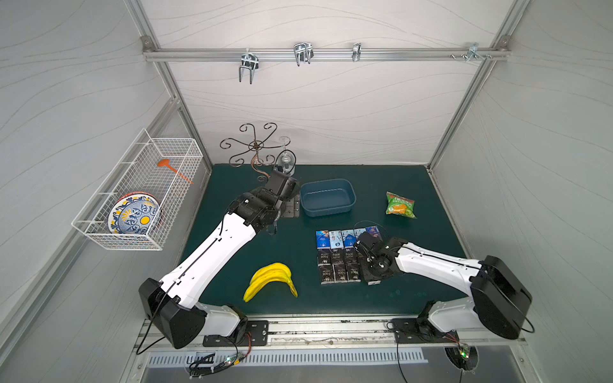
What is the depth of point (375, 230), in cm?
96.4
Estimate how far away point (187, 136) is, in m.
1.067
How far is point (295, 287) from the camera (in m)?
0.826
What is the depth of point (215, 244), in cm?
44.9
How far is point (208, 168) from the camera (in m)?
1.237
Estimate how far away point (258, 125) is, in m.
0.920
